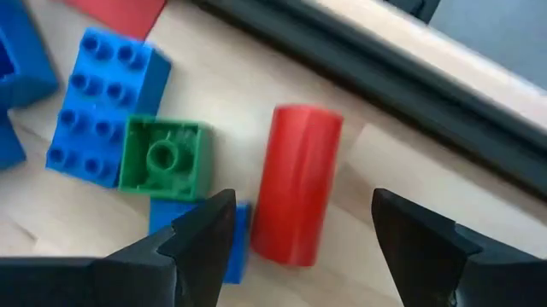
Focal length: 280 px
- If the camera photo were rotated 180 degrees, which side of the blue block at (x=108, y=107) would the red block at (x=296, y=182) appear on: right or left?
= left
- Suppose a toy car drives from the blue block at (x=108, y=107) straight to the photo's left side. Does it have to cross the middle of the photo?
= no
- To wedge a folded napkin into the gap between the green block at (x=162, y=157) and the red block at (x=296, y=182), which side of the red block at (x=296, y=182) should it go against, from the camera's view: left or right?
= left
